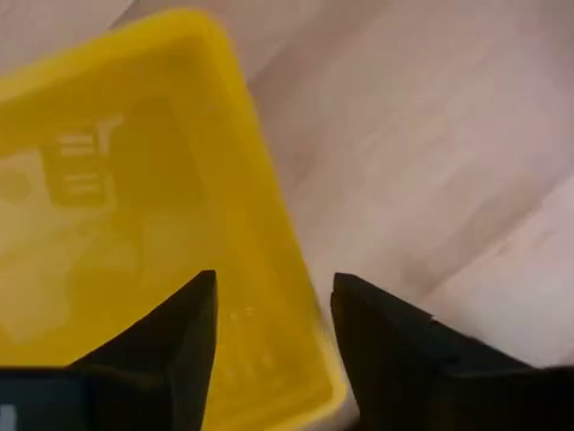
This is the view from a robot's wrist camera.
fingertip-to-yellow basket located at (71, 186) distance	8.2 cm
